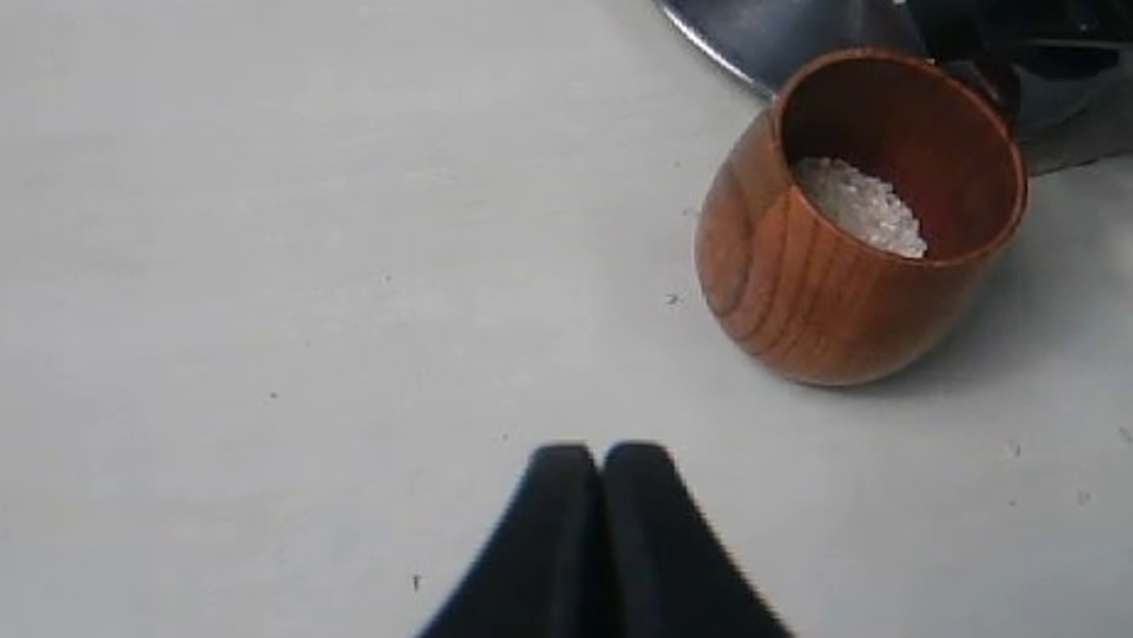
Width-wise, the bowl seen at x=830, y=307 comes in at 2.8in.
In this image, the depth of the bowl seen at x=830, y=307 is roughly 11.8in.
